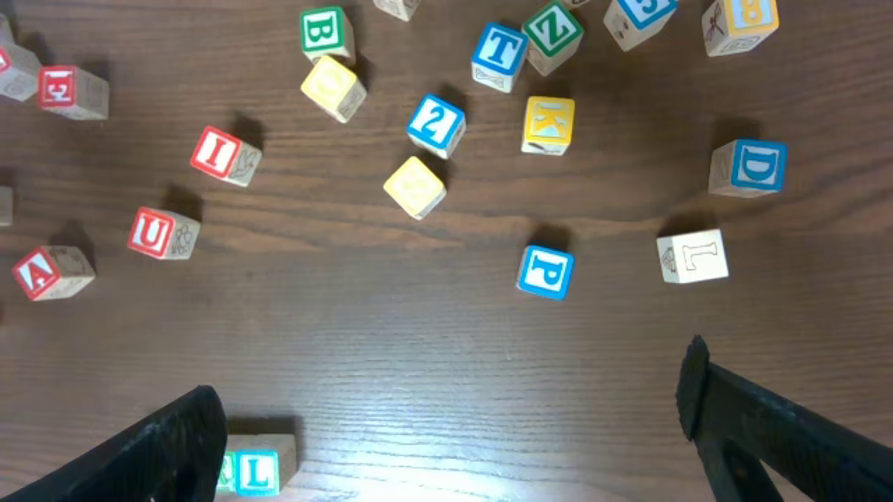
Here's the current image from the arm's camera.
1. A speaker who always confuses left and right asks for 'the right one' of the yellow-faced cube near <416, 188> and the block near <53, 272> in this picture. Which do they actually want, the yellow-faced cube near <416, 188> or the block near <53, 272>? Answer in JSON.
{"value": "the block"}
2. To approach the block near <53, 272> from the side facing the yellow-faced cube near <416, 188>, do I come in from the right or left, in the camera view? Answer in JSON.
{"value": "right"}
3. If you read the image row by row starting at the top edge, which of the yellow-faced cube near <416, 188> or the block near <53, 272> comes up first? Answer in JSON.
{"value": "the yellow-faced cube"}
